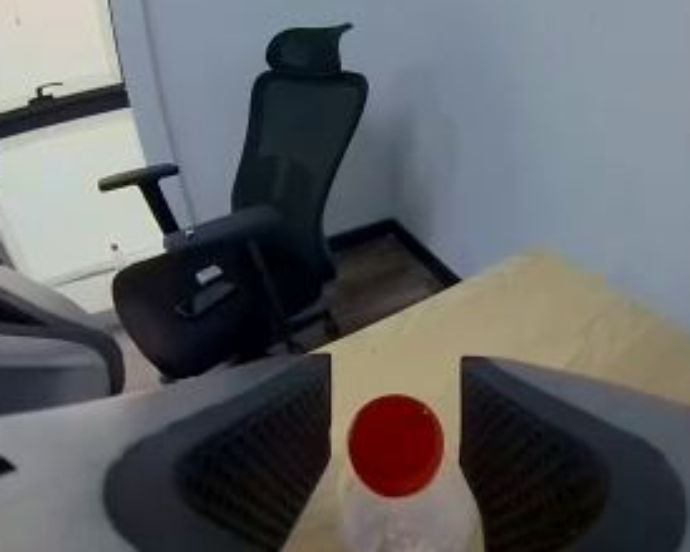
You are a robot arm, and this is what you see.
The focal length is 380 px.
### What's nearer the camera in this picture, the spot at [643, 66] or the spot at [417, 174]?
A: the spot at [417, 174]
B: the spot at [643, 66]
B: the spot at [643, 66]

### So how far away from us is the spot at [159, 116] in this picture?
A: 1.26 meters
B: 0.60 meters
A: 1.26 meters

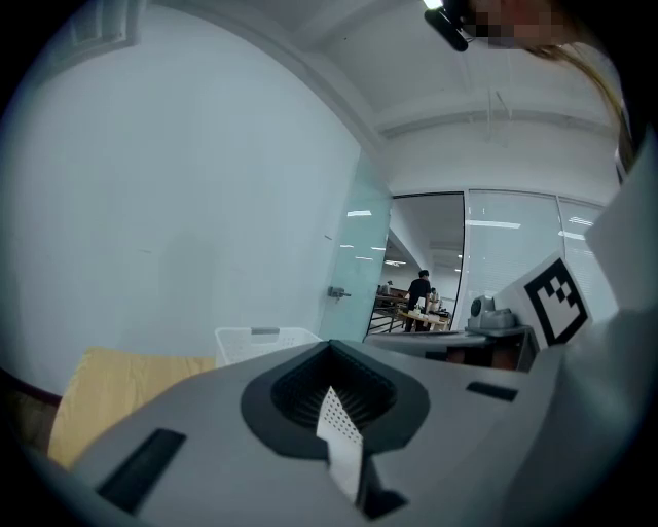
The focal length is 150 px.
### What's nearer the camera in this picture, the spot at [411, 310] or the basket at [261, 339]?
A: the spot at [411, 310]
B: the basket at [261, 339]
B: the basket at [261, 339]

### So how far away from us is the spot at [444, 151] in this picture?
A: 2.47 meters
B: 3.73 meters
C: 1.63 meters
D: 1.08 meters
C: 1.63 meters

